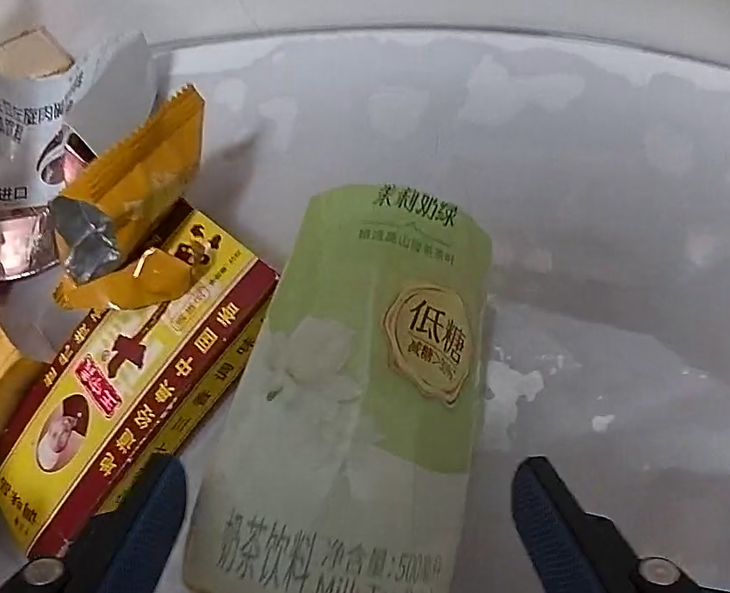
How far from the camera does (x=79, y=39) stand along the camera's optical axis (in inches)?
10.45

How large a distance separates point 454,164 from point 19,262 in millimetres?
206

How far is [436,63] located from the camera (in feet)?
0.682

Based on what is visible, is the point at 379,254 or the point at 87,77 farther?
the point at 87,77

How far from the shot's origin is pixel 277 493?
0.319ft

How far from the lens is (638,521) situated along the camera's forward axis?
0.429ft

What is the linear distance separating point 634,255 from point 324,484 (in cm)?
12.4

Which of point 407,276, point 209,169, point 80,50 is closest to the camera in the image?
point 407,276

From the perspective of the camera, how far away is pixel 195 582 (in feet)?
0.306

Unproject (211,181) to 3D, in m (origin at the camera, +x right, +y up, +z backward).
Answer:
(-0.064, 0.049, -0.216)

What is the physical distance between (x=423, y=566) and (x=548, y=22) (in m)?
0.206

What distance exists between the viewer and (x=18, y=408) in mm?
163

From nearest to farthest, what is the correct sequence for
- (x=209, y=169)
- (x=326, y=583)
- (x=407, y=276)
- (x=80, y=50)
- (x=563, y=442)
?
1. (x=326, y=583)
2. (x=407, y=276)
3. (x=563, y=442)
4. (x=209, y=169)
5. (x=80, y=50)

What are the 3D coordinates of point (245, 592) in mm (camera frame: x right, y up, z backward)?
(-23, -57, -89)

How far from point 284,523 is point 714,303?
0.144 m

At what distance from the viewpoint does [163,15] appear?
0.786 feet

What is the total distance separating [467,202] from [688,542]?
0.434ft

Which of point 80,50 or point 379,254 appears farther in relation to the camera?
point 80,50

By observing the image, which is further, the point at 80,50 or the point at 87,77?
the point at 80,50

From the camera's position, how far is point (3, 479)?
0.515ft

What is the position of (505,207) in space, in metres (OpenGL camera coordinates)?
(0.048, 0.031, -0.177)

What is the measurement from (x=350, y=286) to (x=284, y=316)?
1.6cm

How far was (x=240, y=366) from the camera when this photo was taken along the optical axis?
6.47 inches
